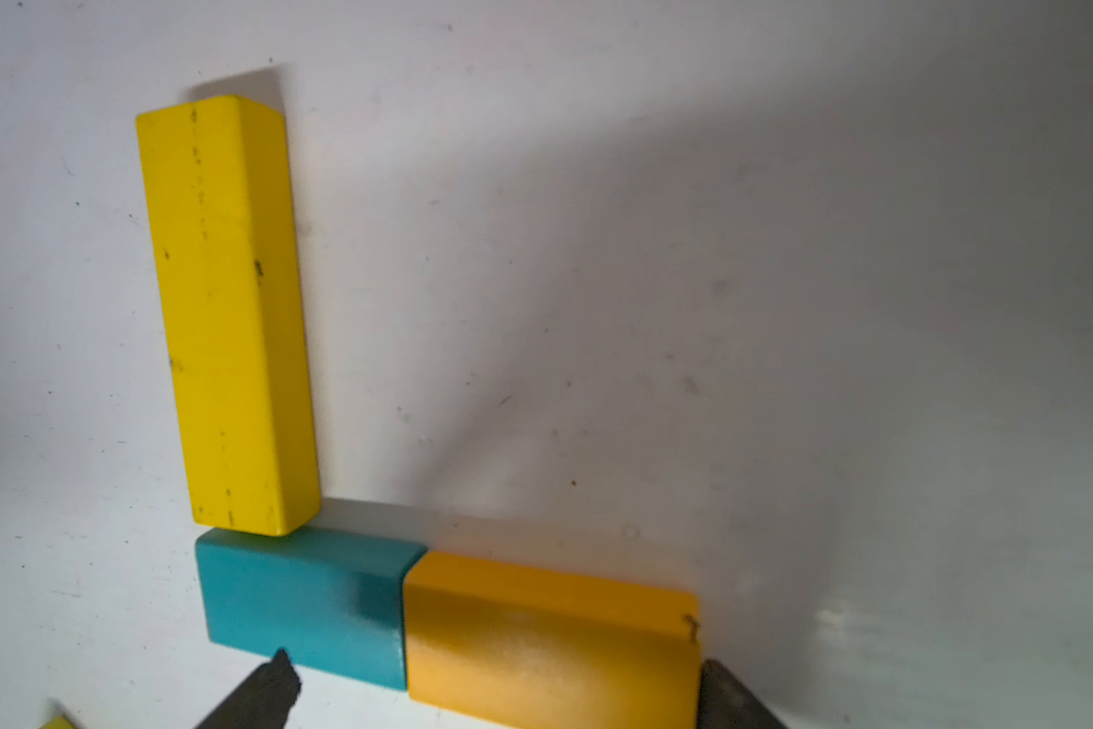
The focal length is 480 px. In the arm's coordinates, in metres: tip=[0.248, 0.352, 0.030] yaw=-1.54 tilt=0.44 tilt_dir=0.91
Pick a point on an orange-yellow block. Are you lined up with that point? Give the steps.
Orange-yellow block: at (552, 656)
Going straight down, the gripper lands at: (492, 667)
Offset right in the image: about 0.012 m
Offset up in the image: about 0.005 m
Image right, in the arm's axes = (cos(yaw), sin(yaw)) = (cos(-1.54), sin(-1.54)) = (0.031, -1.000)
Image up, in the arm's axes = (-sin(yaw), cos(yaw)) = (1.000, 0.031)
Move = offset right * image right + offset up * image up = 0.012 * (0.031, -1.000) + 0.005 * (1.000, 0.031) = (0.005, -0.012) m
New position = tip + move = (0.248, 0.352) + (0.005, -0.012) = (0.253, 0.340) m
Distance to move = sqrt(0.005^2 + (-0.012)^2) = 0.013 m
Lined up (within 0.02 m)? 0.013 < 0.02, so yes
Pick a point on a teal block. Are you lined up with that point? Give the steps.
Teal block: at (308, 604)
Going straight down, the gripper lands at: (492, 667)
Offset right in the image: about -0.046 m
Offset up in the image: about 0.004 m
Image right, in the arm's axes = (cos(yaw), sin(yaw)) = (cos(-1.54), sin(-1.54)) = (0.031, -1.000)
Image up, in the arm's axes = (-sin(yaw), cos(yaw)) = (1.000, 0.031)
Move = offset right * image right + offset up * image up = -0.046 * (0.031, -1.000) + 0.004 * (1.000, 0.031) = (0.003, 0.046) m
New position = tip + move = (0.248, 0.352) + (0.003, 0.046) = (0.251, 0.398) m
Distance to move = sqrt(0.003^2 + 0.046^2) = 0.046 m
Lined up (within 0.02 m)? 0.046 >= 0.02, so no
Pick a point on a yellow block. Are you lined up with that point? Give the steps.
Yellow block: at (231, 316)
Going straight down, the gripper lands at: (492, 667)
Offset right in the image: about -0.060 m
Offset up in the image: about 0.067 m
Image right, in the arm's axes = (cos(yaw), sin(yaw)) = (cos(-1.54), sin(-1.54)) = (0.031, -1.000)
Image up, in the arm's axes = (-sin(yaw), cos(yaw)) = (1.000, 0.031)
Move = offset right * image right + offset up * image up = -0.060 * (0.031, -1.000) + 0.067 * (1.000, 0.031) = (0.065, 0.062) m
New position = tip + move = (0.248, 0.352) + (0.065, 0.062) = (0.313, 0.414) m
Distance to move = sqrt(0.065^2 + 0.062^2) = 0.090 m
Lined up (within 0.02 m)? 0.090 >= 0.02, so no
